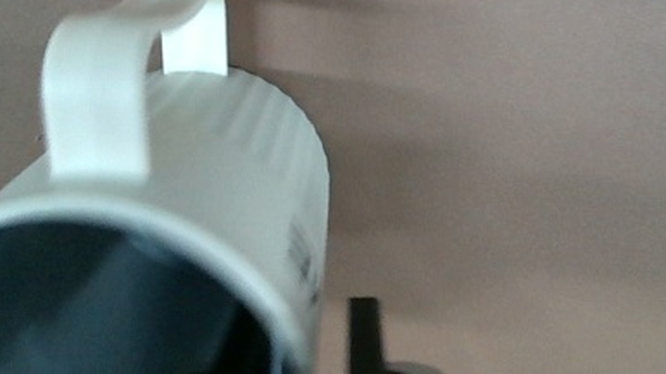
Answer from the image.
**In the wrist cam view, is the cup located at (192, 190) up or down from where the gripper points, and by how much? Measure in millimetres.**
42 millimeters up

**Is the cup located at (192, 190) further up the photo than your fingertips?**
yes

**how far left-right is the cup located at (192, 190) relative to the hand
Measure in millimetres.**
22 millimeters to the left

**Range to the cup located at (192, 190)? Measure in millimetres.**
134 millimeters

